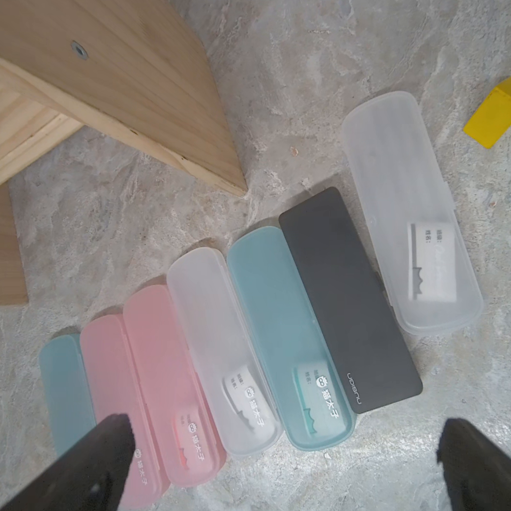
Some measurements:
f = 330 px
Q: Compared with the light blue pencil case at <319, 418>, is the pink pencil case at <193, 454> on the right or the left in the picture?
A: Left
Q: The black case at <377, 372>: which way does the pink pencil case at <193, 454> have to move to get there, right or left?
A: Right
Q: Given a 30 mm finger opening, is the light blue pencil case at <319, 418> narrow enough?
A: No
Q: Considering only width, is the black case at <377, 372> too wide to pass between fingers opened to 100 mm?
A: No
